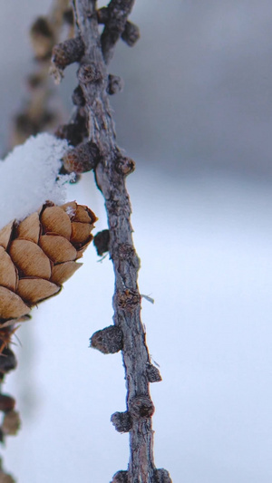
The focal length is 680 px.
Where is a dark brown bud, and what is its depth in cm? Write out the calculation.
Pixel: (42, 38)
Edge pixels: (40, 16), (43, 59)
Apparent size = √((43 - 40)² + (59 - 16)²) = 43 px
Actual size ≈ 1.2 cm
Distance from the camera = focal length · actual size / apparent size = 680 · 1.2 / 43 = 19.0 cm
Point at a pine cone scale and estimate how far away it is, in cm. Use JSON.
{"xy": [36, 289], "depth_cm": 14.3}
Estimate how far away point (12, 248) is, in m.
0.144
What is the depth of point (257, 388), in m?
0.249
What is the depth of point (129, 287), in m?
0.144
